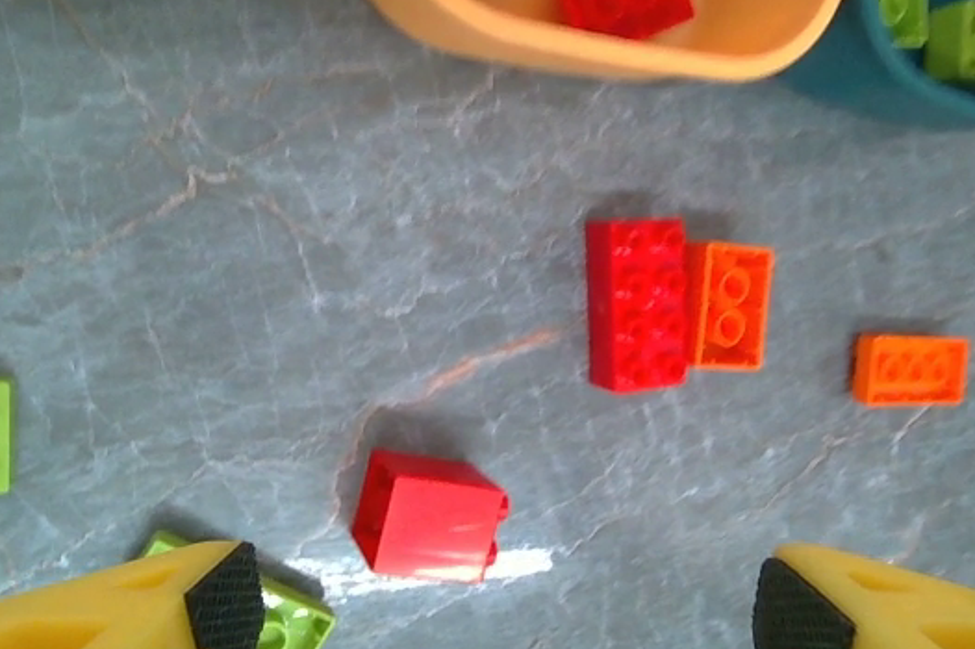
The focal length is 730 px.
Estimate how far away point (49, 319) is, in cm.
21.0
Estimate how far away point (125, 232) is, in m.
0.22
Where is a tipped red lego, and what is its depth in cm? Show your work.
Location: (429, 514)
Edge pixels: (356, 508), (497, 529)
Span in pixels = sqrt((497 - 356)^2 + (529 - 508)^2) = 143 px
Real span ≈ 4.9 cm
Distance from the camera = focal length * real span / span in pixels = 730 * 4.9 / 143 = 25.0 cm
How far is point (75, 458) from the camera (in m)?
0.22
